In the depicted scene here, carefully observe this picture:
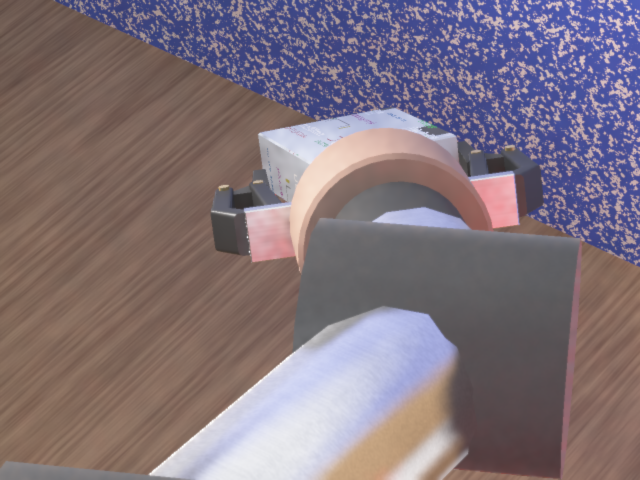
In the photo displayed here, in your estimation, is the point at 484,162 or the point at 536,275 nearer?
the point at 536,275

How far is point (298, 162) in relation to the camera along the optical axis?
3.123 ft

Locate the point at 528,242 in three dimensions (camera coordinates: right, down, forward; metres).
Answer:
(0.068, 0.001, 0.700)

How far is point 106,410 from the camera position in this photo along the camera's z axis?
1046 millimetres

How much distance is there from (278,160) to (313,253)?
0.291m

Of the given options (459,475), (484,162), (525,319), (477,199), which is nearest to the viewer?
(525,319)

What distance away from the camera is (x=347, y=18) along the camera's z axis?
3.720ft

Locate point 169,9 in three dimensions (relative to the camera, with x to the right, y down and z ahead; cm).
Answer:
(-8.7, -13.3, 122.8)

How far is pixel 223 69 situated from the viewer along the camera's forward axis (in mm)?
1229

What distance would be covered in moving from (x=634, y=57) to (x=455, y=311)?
373mm

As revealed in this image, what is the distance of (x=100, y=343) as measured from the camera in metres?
1.080

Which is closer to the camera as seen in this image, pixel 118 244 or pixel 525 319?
pixel 525 319

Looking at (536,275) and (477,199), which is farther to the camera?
(477,199)

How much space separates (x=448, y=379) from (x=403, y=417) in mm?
26

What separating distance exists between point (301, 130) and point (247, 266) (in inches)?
5.40

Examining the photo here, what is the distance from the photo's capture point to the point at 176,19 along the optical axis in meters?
1.229

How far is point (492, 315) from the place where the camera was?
0.676 meters

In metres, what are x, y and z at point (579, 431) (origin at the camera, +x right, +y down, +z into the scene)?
(0.124, 0.092, 1.022)

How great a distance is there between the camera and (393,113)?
101.0cm

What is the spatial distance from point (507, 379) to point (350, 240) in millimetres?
71

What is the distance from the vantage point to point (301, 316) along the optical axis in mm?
683

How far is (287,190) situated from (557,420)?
1.071ft

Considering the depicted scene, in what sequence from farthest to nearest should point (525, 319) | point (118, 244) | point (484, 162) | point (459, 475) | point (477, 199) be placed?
point (118, 244)
point (459, 475)
point (484, 162)
point (477, 199)
point (525, 319)
